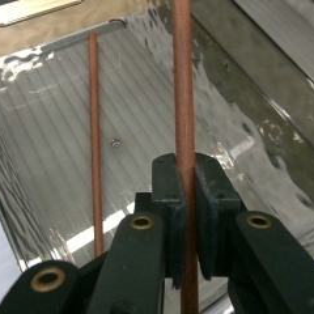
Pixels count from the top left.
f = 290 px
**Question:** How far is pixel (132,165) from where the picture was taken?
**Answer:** About 22.1 cm.

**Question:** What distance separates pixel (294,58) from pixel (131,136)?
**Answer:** About 19.0 cm.

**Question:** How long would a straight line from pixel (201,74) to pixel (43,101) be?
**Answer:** About 13.3 cm.

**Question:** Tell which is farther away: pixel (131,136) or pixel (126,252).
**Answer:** Pixel (131,136).

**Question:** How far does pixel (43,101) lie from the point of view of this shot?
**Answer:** About 24.0 cm.

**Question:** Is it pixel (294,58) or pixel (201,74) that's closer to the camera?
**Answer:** Pixel (201,74).

